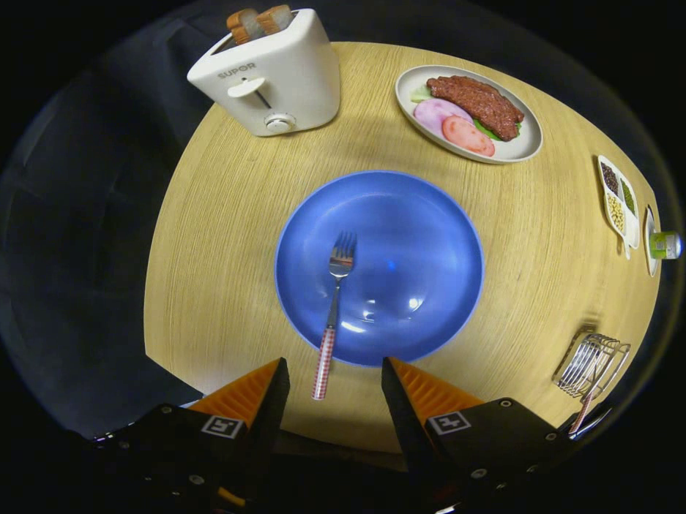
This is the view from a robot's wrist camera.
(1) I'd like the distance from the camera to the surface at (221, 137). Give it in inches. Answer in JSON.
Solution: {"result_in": 11.5}
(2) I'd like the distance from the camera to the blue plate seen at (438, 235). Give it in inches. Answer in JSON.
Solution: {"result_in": 9.2}
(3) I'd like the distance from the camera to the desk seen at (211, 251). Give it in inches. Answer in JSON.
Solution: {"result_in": 11.3}
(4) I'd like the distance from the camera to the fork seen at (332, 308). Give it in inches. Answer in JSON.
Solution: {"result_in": 9.0}
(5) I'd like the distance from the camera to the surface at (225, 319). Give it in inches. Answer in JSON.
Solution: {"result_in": 11.1}
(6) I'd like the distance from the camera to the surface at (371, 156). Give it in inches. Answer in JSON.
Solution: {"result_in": 10.2}
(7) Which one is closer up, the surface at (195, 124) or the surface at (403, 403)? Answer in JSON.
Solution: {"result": "surface at (403, 403)"}
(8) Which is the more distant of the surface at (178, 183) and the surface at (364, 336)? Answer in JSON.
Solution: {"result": "surface at (178, 183)"}
